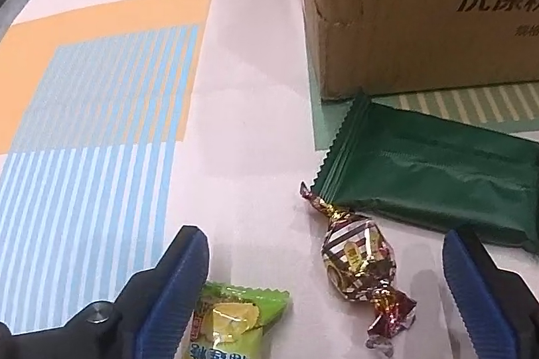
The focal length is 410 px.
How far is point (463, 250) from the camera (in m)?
0.100
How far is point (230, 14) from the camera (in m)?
0.229
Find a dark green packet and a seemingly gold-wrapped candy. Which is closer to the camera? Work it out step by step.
Dark green packet: pixel (413, 167), depth ≈ 14.8 cm
Seemingly gold-wrapped candy: pixel (357, 254), depth ≈ 12.0 cm
Compare the depths: 12.0 < 14.8
Answer: seemingly gold-wrapped candy
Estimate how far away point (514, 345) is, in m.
0.066
